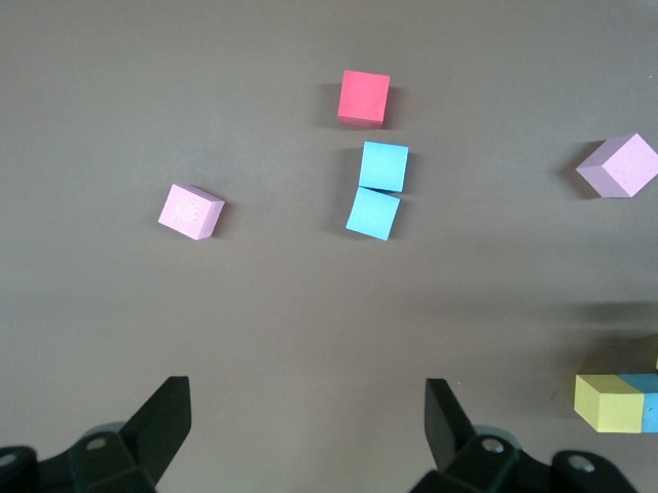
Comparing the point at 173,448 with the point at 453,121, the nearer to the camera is the point at 173,448.
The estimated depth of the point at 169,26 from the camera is 59 centimeters.
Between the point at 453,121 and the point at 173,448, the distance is 57 centimeters.
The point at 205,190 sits 62 centimeters from the camera.
